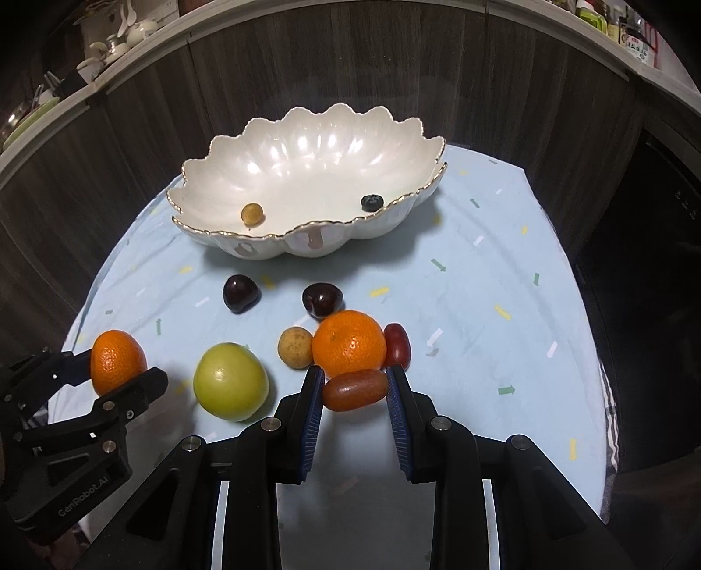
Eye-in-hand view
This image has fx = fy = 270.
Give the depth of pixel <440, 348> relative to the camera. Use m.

~0.177 m

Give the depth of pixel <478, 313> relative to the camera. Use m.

~0.190 m

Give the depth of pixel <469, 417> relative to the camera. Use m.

~0.148 m

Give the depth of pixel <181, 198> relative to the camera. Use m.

~0.222 m

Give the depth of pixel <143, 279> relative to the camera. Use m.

~0.231 m

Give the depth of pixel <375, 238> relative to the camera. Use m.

~0.241 m

